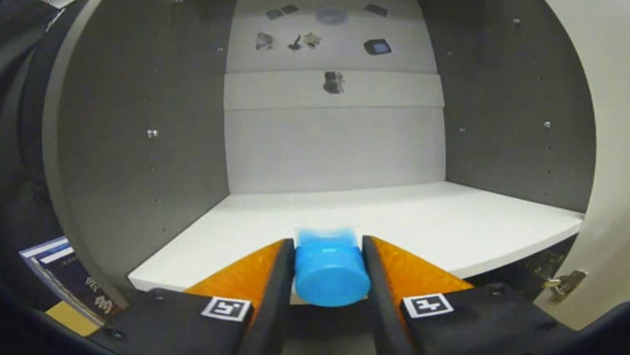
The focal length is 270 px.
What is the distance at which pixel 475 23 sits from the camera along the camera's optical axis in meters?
0.29

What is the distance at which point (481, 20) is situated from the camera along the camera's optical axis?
0.27 metres

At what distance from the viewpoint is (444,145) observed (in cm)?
46.8

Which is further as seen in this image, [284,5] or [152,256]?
[284,5]

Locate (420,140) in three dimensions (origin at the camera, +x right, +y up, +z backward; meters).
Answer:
(0.194, 0.076, -0.465)

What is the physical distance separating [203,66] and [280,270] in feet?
1.07

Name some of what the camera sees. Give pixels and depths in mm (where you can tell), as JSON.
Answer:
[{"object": "back panel", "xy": [329, 27], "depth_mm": 434}, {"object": "open cabinet", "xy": [148, 117], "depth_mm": 197}, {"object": "box", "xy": [70, 278]}, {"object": "white shelf", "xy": [452, 228]}]

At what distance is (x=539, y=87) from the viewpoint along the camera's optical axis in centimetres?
21.1

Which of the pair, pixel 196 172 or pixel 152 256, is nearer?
pixel 152 256

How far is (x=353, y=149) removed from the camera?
1.511 ft

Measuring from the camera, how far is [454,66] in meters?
0.39

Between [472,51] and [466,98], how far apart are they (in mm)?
91

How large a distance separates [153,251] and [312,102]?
36.0 cm

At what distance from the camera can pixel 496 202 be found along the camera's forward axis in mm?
291

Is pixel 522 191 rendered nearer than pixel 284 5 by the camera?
Yes

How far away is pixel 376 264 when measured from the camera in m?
0.12

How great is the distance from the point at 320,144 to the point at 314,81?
0.414ft

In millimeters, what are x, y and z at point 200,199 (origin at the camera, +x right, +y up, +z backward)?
(-147, -34, -324)
